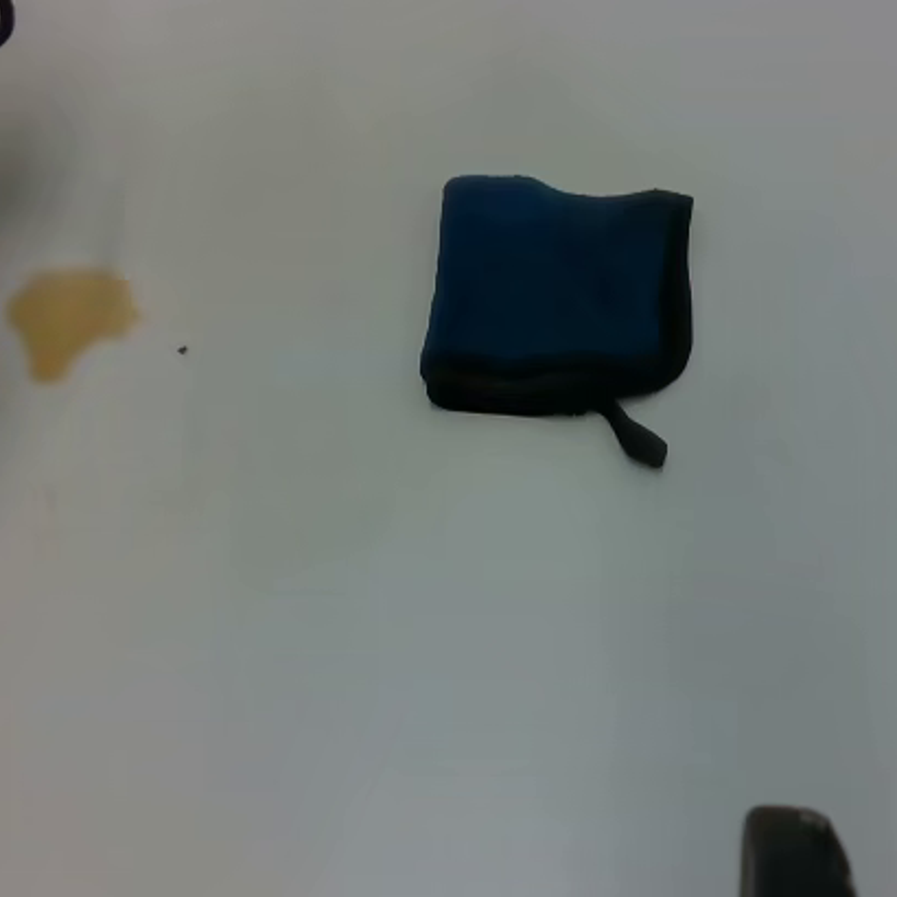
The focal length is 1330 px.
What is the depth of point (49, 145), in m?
0.631
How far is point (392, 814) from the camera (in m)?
0.473
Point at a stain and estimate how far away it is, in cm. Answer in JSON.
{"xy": [64, 311], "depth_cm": 58.4}
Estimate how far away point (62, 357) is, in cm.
57.2
